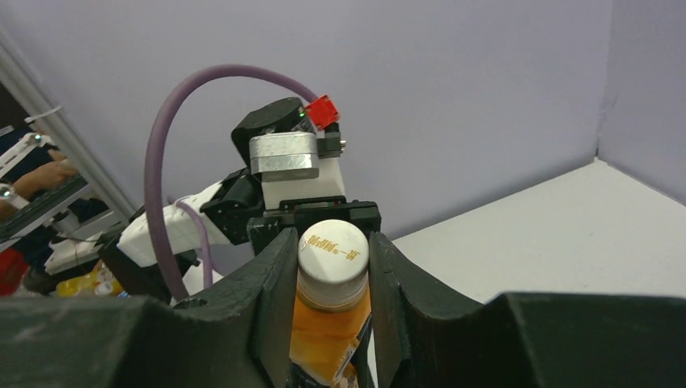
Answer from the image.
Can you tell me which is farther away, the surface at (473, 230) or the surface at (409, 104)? the surface at (473, 230)
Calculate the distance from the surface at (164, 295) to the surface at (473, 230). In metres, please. roughly 0.642 m
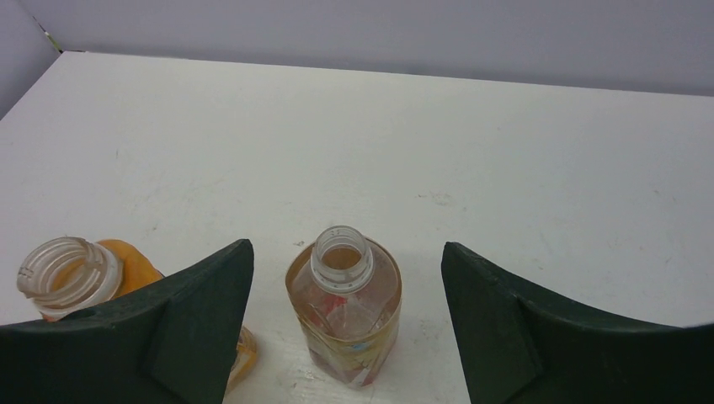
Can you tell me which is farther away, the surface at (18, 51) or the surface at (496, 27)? the surface at (18, 51)
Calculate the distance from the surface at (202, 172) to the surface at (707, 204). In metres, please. roughly 0.560 m
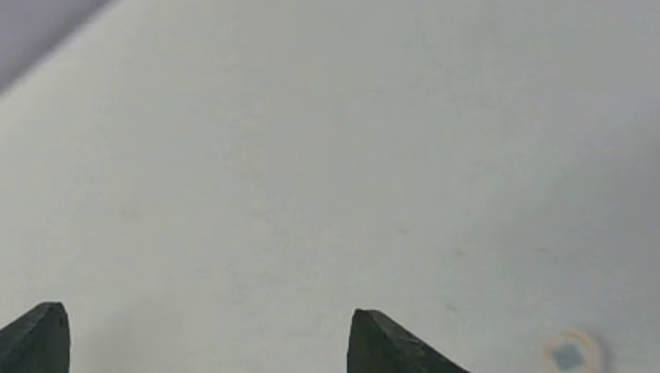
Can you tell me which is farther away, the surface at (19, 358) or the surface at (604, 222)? the surface at (604, 222)
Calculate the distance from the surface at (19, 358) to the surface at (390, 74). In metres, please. roughly 0.394 m
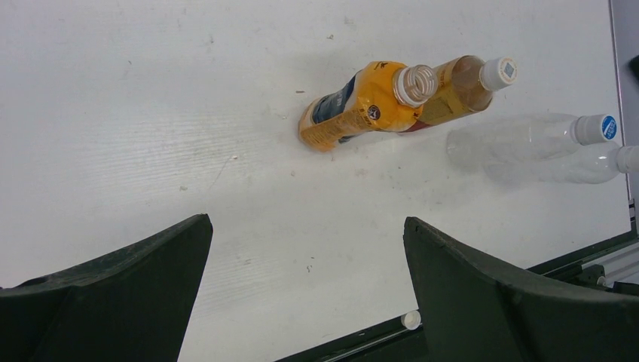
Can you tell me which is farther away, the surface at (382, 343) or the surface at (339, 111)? the surface at (382, 343)
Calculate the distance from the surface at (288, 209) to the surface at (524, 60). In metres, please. roughly 0.511 m
